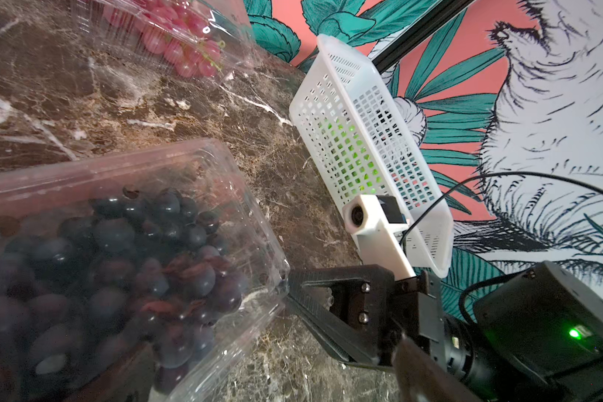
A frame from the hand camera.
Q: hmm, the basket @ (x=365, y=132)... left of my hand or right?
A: Right.
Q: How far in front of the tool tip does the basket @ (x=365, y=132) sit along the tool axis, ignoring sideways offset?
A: 25.6 centimeters.
